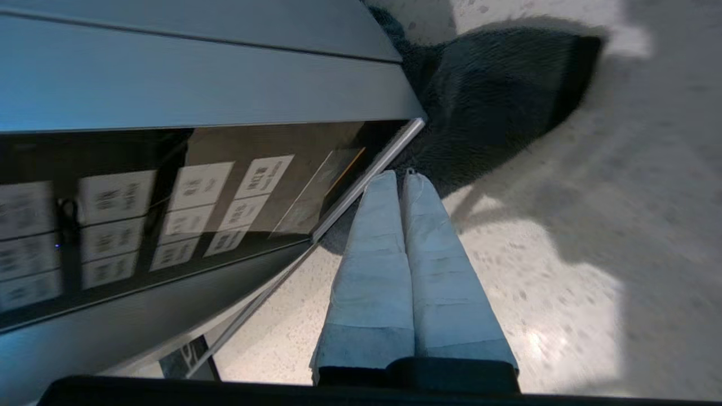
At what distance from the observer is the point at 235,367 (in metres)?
0.38

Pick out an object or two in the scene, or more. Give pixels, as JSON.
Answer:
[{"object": "dark mat", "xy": [496, 95]}]
